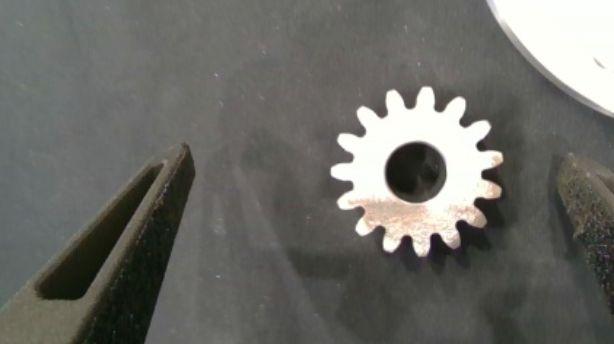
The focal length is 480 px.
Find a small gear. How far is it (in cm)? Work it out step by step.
Position in the image: (426, 127)
Opposite edges: (413, 246), (420, 90)
Apparent size = sqrt((420 - 413)^2 + (246 - 90)^2) = 156 px
Real size ≈ 4.3 cm
Distance from the camera = focal length * real size / apparent size = 480 * 4.3 / 156 = 13.2 cm
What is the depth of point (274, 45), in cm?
14.4
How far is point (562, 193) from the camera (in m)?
0.130
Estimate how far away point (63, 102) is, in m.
0.153
